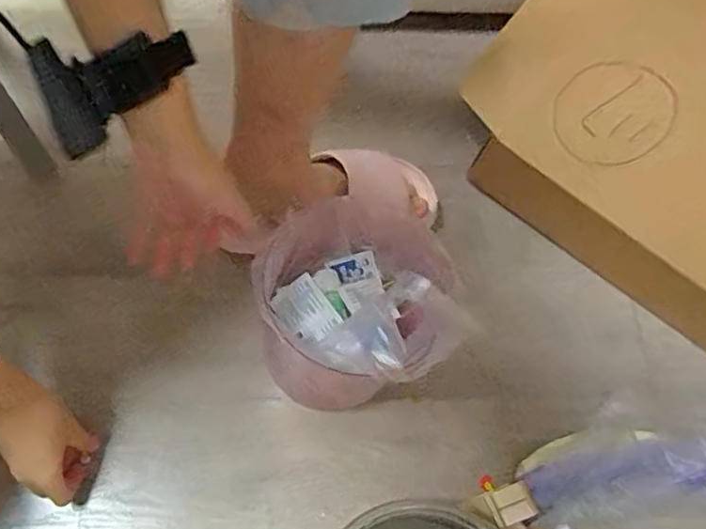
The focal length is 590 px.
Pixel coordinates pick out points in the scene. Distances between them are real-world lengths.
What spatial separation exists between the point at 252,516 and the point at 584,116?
535 mm

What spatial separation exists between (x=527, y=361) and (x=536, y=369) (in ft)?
0.040

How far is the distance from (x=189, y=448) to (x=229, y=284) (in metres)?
0.184

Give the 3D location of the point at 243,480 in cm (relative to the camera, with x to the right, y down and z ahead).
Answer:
(-11.2, 22.2, 57.0)

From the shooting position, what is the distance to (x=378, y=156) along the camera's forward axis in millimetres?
712

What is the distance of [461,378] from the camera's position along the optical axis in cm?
65.5

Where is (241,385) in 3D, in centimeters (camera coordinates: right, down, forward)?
(-12.1, 13.1, 61.0)

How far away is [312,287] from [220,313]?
4.97 inches

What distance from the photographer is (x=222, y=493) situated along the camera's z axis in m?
0.560

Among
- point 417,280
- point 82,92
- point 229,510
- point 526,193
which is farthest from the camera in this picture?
point 526,193

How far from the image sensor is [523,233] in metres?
0.747

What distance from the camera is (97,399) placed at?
568 mm

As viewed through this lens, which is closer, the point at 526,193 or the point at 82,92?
the point at 82,92

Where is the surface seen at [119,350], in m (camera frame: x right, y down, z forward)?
(-0.254, 0.094, 0.601)

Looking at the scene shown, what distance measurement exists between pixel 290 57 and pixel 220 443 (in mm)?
398

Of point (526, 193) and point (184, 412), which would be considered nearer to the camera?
point (184, 412)

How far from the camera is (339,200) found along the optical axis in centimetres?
61.8

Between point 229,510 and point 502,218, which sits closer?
point 229,510

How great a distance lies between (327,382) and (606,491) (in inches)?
10.77

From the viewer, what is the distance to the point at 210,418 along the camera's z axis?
1.942 feet

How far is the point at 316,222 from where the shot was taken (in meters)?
0.600

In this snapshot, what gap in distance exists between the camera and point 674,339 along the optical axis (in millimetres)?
728

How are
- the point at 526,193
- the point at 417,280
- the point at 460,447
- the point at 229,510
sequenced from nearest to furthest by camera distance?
1. the point at 417,280
2. the point at 229,510
3. the point at 460,447
4. the point at 526,193
